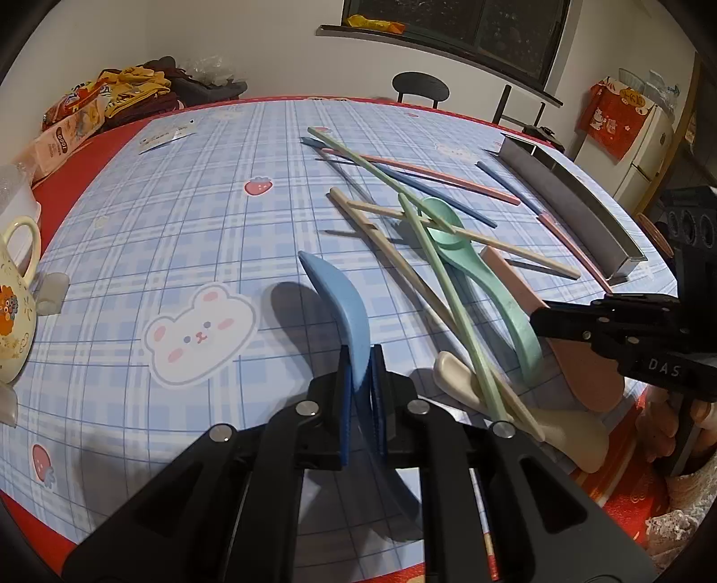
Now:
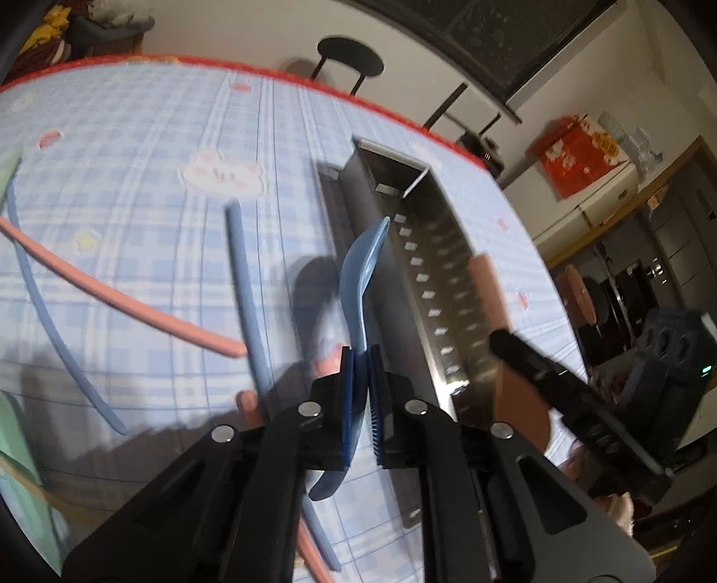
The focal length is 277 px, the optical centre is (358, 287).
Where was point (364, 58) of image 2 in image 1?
[431, 86]
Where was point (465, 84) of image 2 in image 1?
[508, 85]
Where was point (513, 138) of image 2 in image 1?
[561, 120]
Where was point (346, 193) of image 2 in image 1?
[510, 161]
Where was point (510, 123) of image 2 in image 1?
[554, 108]
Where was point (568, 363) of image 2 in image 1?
[653, 256]
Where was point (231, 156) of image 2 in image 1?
[453, 147]
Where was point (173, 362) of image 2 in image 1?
[499, 207]
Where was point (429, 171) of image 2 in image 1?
[537, 147]
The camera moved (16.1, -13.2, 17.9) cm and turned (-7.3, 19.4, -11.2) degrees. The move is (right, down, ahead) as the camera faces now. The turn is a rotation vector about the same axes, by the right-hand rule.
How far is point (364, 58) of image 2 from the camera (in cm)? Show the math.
In image 1: (431, 86)
Lens distortion: too large to triangulate
Depth ~ 69.8 cm
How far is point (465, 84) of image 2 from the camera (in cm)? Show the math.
In image 1: (508, 85)
Lens distortion: too large to triangulate
Depth ~ 102.3 cm
